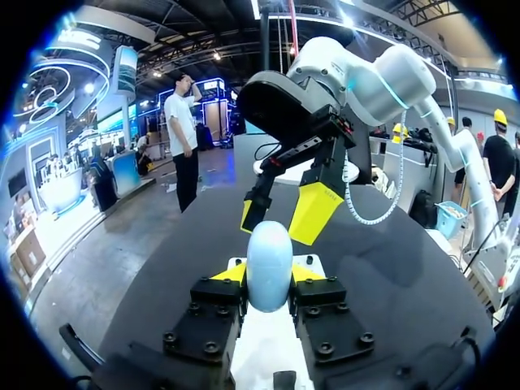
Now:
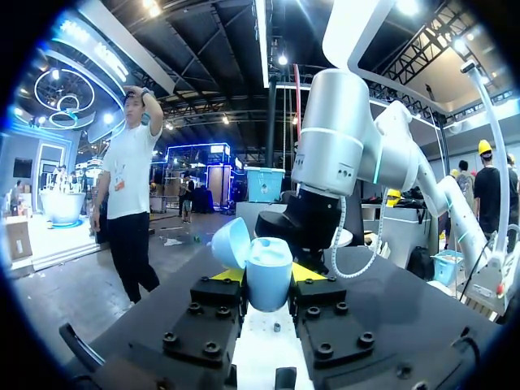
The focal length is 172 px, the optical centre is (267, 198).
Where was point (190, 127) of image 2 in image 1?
[179, 69]
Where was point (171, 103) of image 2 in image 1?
[156, 52]
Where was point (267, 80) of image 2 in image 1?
[258, 11]
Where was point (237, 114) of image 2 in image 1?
[229, 49]
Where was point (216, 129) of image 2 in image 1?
[208, 66]
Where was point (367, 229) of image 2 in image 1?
[373, 163]
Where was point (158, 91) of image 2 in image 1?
[138, 44]
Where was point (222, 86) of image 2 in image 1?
[209, 25]
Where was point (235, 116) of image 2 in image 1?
[226, 51]
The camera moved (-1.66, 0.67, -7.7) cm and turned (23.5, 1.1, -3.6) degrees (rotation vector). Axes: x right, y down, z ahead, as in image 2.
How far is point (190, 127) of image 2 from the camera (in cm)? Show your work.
Match in image 1: (179, 69)
Lens distortion: too large to triangulate
Estimated depth ≈ 612.8 cm
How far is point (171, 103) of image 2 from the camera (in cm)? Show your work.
Match in image 1: (156, 52)
Lens distortion: too large to triangulate
Estimated depth ≈ 540.6 cm
